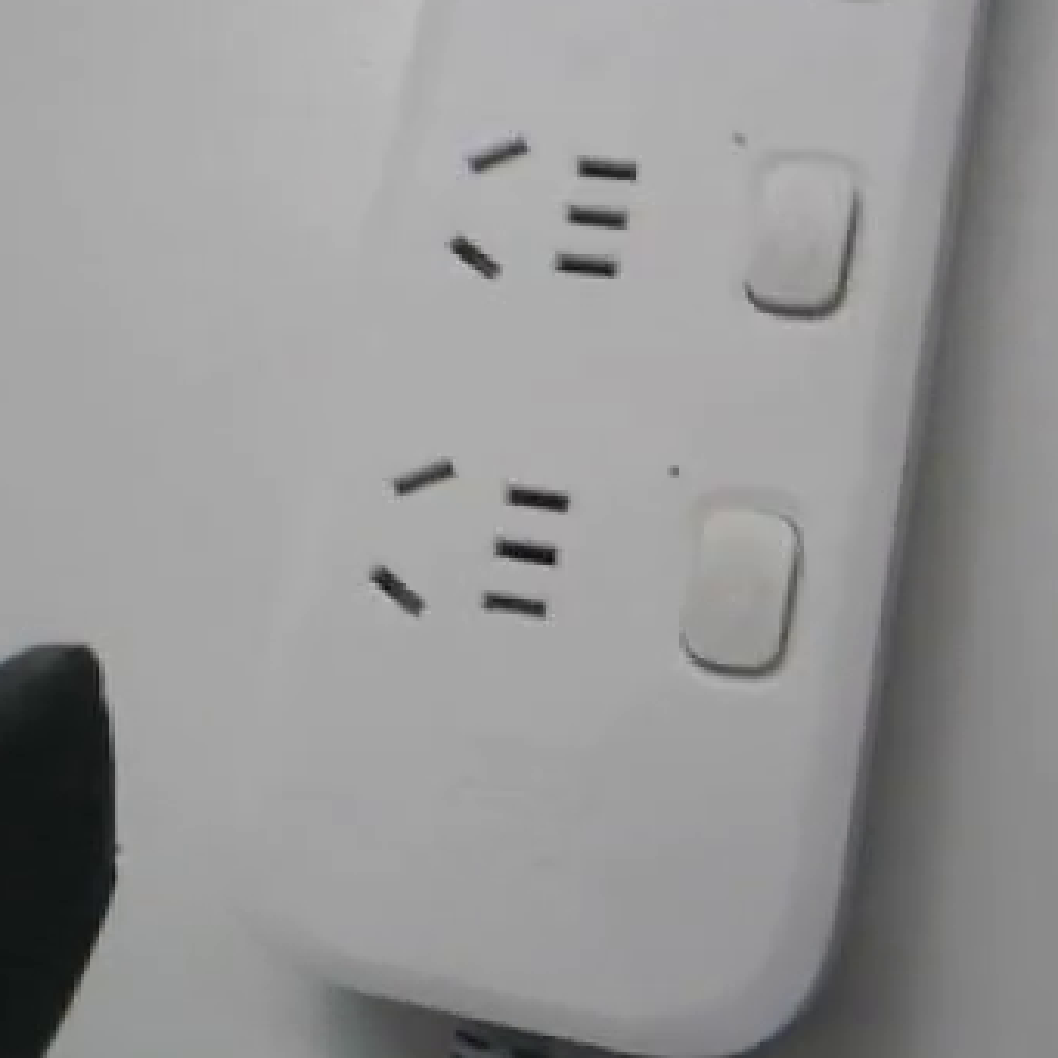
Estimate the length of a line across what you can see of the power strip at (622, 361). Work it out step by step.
Actual size ≈ 6.9 cm
Opposite edges: (348, 318), (915, 408)
Apparent size = √((915 − 348)² + (408 − 318)²) = 574 px
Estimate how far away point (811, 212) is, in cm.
17.8
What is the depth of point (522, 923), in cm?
16.1
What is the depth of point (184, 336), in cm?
21.7
